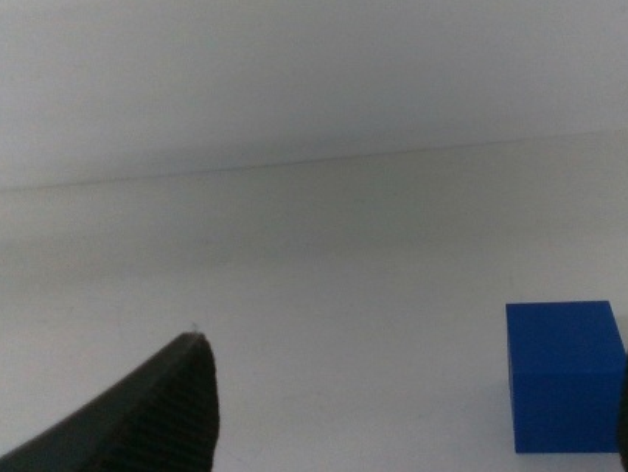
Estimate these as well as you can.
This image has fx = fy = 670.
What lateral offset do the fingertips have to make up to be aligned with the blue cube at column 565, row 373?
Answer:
That's 2.8 in to the right.
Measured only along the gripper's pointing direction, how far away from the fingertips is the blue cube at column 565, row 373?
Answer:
5.7 in in the pointing direction.
